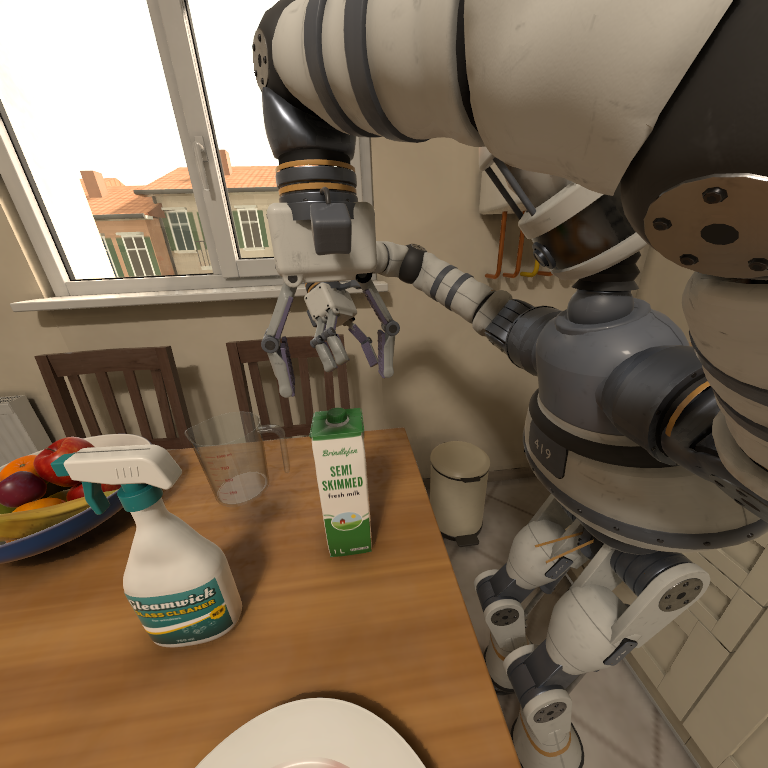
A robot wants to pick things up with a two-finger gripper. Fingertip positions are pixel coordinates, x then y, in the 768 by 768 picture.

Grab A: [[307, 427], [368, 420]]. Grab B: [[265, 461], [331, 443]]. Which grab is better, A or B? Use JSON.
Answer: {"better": "A", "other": "finger_hits_object"}

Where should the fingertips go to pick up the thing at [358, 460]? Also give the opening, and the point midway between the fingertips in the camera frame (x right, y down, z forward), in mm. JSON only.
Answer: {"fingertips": [[304, 434], [370, 428]], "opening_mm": 90, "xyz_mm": [-63, 66, 425]}

